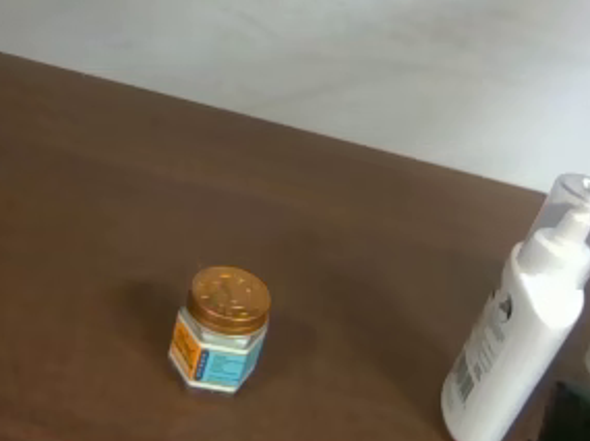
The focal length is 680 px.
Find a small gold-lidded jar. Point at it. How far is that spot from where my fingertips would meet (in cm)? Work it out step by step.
Where the fingertips would meet: at (214, 421), depth ~ 9.5 cm
Small gold-lidded jar: at (220, 330), depth ~ 30.2 cm
Ahead = object depth - fingertip depth = 30.2 - 9.5 = 20.7 cm
Right of the fingertips ~ 0.1 cm
Down from the fingertips ~ 3.2 cm
Total distance = sqrt(ahead**2 + right**2 + down**2) = sqrt(20.7**2 + 0.1**2 + 3.2**2) = 20.9 cm
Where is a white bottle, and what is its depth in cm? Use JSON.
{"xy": [533, 309], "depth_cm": 28.1}
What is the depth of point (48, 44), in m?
0.633
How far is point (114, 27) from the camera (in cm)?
61.5
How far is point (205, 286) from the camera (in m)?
0.313
